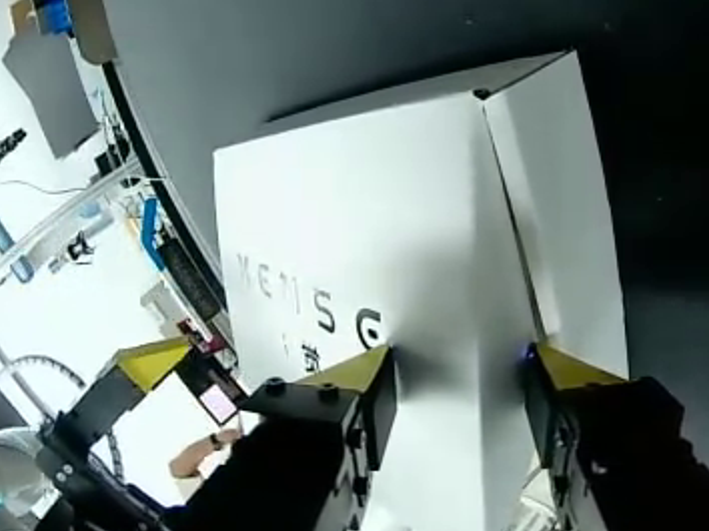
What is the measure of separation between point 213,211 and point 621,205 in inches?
19.10

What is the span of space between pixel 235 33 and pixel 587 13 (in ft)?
0.675

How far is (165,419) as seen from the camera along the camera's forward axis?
10.460ft

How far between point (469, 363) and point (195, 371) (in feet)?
11.430

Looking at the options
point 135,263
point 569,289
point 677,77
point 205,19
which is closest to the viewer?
point 677,77

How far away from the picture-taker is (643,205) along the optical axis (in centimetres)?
9.4

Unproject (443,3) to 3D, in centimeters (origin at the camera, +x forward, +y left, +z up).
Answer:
(10.5, -2.3, 7.7)

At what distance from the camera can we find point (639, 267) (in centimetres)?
10.6

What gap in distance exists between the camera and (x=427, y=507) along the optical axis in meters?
0.129

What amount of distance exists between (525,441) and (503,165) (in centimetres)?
8.4

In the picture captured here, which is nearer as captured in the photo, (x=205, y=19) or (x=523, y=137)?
(x=523, y=137)

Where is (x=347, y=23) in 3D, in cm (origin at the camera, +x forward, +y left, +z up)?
(14.2, 0.7, 9.0)

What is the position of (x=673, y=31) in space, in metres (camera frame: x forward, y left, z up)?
(0.061, -0.067, 0.050)

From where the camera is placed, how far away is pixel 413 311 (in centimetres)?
10.7

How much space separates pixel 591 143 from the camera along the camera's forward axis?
3.63 inches

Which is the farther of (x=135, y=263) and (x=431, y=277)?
(x=135, y=263)

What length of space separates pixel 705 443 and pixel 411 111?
181mm

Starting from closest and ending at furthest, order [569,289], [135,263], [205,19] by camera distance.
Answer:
[569,289] < [205,19] < [135,263]

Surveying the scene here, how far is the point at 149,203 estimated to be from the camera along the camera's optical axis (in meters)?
1.347

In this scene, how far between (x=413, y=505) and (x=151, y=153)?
1.342 metres

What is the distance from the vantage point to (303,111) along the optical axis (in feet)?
0.657

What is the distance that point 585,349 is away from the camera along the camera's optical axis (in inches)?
4.27
